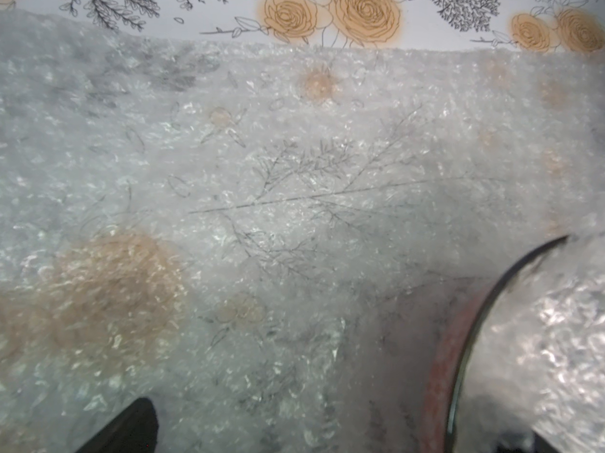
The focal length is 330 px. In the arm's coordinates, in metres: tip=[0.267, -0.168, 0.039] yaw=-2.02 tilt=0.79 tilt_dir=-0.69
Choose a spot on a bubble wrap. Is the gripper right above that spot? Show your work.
Bubble wrap: at (207, 226)
Going straight down, the gripper lands at: (295, 394)
Error right in the image ~ -0.035 m
Error up in the image ~ 0.057 m
Image right, in the arm's axes = (cos(yaw), sin(yaw)) = (cos(-2.02), sin(-2.02)) = (-0.434, -0.901)
Image up, in the arm's axes = (-sin(yaw), cos(yaw)) = (0.901, -0.434)
Move = error right * image right + error up * image up = -0.035 * (-0.434, -0.901) + 0.057 * (0.901, -0.434) = (0.067, 0.007) m
New position = tip + move = (0.267, -0.168) + (0.067, 0.007) = (0.334, -0.161) m
Length of the move = sqrt(0.067**2 + 0.007**2) = 0.067 m
Lined up (within 0.02 m)? 0.067 >= 0.02, so no
